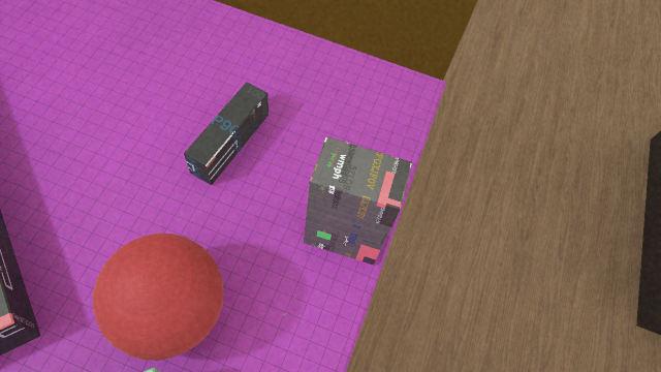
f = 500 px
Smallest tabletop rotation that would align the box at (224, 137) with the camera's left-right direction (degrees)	60°
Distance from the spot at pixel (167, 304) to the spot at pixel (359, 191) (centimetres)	10.8 cm
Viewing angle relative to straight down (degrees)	28°
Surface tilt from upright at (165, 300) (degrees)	65°
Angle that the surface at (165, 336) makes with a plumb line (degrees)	34°
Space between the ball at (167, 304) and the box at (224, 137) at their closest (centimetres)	5.3 cm
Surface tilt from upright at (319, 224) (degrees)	0°
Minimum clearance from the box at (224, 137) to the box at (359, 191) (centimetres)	6.8 cm
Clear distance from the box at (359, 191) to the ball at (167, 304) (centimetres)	5.6 cm
